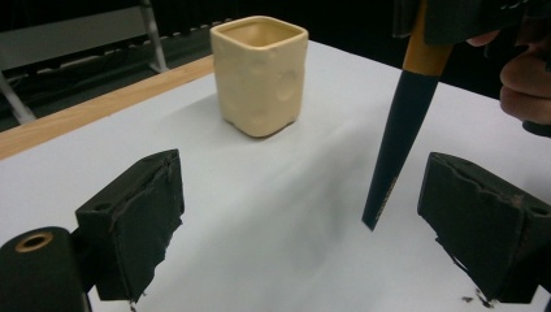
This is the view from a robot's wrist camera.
**Need the closer of the spot at pixel (139, 33) and the spot at pixel (225, 278) to the camera.**
spot at pixel (225, 278)

**Which one's further back, the spot at pixel (464, 204) or the spot at pixel (264, 237)?**
spot at pixel (264, 237)

**Which of the spot at pixel (187, 52) and the spot at pixel (289, 125) is the camera farther from?**
spot at pixel (187, 52)

